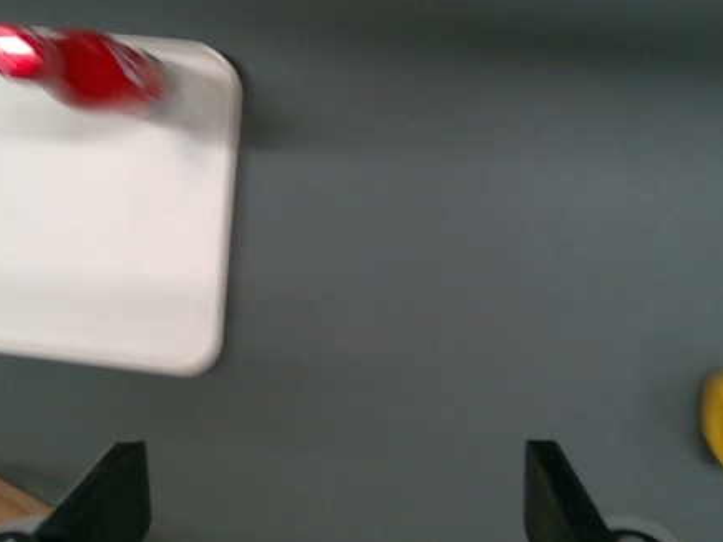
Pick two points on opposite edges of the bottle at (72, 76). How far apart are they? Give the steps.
Real span ≈ 4.5 cm
Edge pixels: (65, 103), (86, 30)
Span in pixels = √((86 − 65)² + (103 − 30)²) = 76 px
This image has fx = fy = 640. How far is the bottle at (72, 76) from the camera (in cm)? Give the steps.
Depth = focal length × real span ÷ span in pixels = 640 × 4.5 ÷ 76 = 37.9 cm
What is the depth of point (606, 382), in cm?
52.6
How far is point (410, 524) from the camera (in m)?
0.543
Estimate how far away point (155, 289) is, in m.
0.526
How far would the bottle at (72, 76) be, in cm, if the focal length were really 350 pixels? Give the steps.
Depth = focal length × real span ÷ span in pixels = 350 × 4.5 ÷ 76 = 20.7 cm
